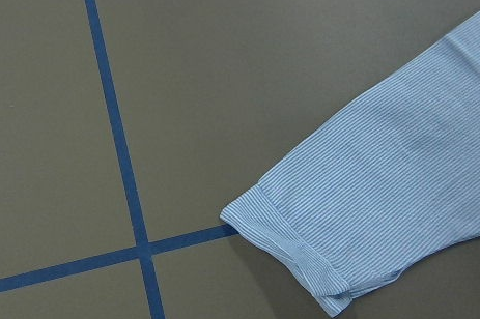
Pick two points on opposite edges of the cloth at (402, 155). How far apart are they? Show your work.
Physical size ≈ 14.7 cm
Edges: (360, 95), (462, 240)
Size in pixels = √((462 - 360)² + (240 - 95)²) = 177 px
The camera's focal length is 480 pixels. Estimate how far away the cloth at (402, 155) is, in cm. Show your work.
Distance from the camera = focal length · physical size / size in pixels = 480 · 14.7 / 177 = 39.9 cm
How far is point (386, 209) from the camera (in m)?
0.40
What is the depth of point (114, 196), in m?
0.40
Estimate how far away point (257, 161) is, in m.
0.42
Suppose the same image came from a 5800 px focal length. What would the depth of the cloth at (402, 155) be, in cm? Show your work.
Distance from the camera = focal length · physical size / size in pixels = 5800 · 14.7 / 177 = 481.7 cm
